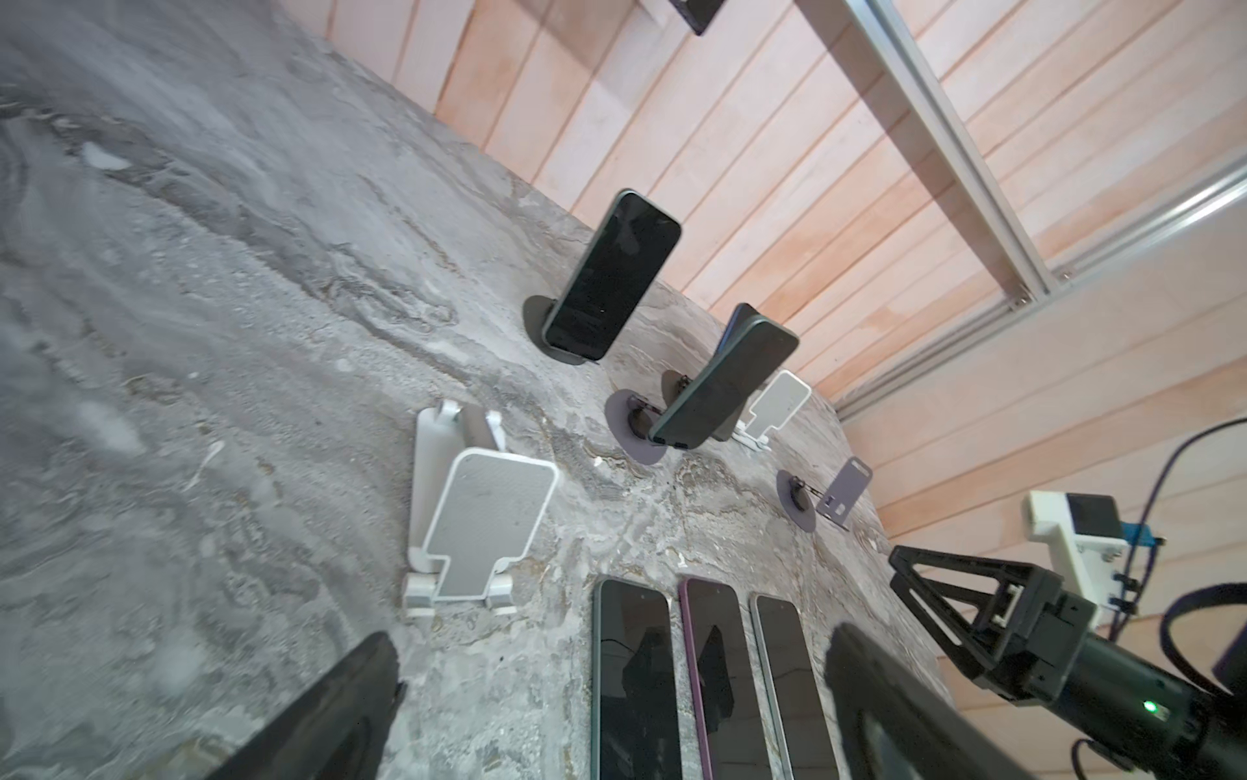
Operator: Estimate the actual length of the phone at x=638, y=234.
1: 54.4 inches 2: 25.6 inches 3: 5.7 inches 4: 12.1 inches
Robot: 3
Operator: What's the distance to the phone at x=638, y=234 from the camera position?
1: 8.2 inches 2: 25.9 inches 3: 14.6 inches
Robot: 3
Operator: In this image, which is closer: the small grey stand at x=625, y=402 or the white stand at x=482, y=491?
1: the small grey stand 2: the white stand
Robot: 2
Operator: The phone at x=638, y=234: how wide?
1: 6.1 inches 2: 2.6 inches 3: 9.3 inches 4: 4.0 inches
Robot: 2
